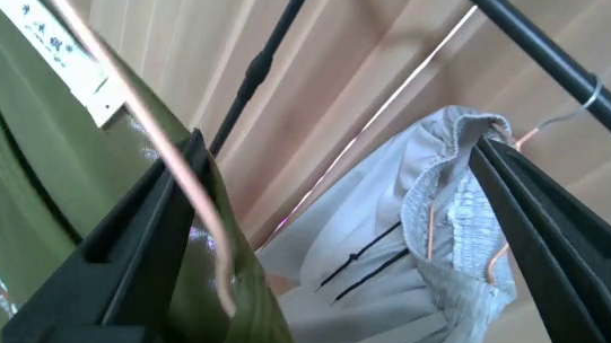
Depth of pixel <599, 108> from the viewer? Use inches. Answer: Estimated at 11.4 in.
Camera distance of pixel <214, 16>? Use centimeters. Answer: It's about 88.7 cm away.
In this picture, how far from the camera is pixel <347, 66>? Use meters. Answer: Roughly 0.657 m.
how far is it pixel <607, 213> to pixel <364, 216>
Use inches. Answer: Best guess: 14.1 in.
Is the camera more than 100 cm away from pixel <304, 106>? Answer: nope
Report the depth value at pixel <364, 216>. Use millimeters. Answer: I'd say 619 mm.
